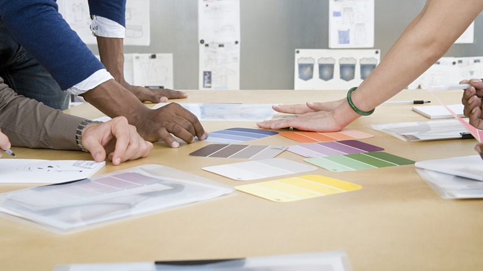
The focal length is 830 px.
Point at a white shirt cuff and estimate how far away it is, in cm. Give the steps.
Position in the image: (90, 82)
Edges: (69, 93), (109, 73)
Span in pixels = sqrt((109 - 69)**2 + (93 - 73)**2) = 45 px
Physical span ~ 8.7 cm
Distance from the camera = focal length * physical span / span in pixels = 830 * 8.7 / 45 = 160.5 cm
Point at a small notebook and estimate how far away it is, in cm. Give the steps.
Position in the image: (439, 111)
Edges: (412, 110), (462, 111)
Span in pixels = sqrt((462 - 412)**2 + (111 - 110)**2) = 50 px
Physical span ~ 11.5 cm
Distance from the camera = focal length * physical span / span in pixels = 830 * 11.5 / 50 = 190.9 cm
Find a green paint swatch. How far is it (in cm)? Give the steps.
Position in the image: (358, 161)
Edges: (304, 160), (413, 161)
Span in pixels = sqrt((413 - 304)**2 + (161 - 160)**2) = 109 px
Physical span ~ 18.8 cm
Distance from the camera = focal length * physical span / span in pixels = 830 * 18.8 / 109 = 143.2 cm
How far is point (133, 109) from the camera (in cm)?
165.5
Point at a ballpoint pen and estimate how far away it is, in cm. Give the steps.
Position in the image: (406, 102)
Edges: (382, 103), (430, 101)
Span in pixels = sqrt((430 - 382)**2 + (103 - 101)**2) = 48 px
Physical span ~ 12.0 cm
Distance from the camera = focal length * physical span / span in pixels = 830 * 12.0 / 48 = 207.5 cm
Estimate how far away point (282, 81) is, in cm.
279.8
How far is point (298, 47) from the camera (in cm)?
276.8
